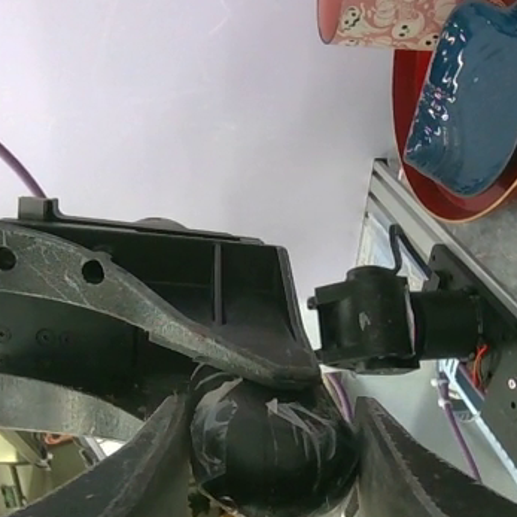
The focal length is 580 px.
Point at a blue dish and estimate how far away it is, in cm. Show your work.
Pixel: (477, 93)
Endpoints: (448, 188), (505, 7)
Apparent size = √((505 − 448)² + (188 − 7)²) = 190 px
Actual size ≈ 14.5 cm
Depth = focal length × actual size ÷ apparent size = 580 × 14.5 ÷ 190 = 44.3 cm
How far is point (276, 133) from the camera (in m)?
0.716
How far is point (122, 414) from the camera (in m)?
0.186
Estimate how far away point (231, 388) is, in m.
0.145
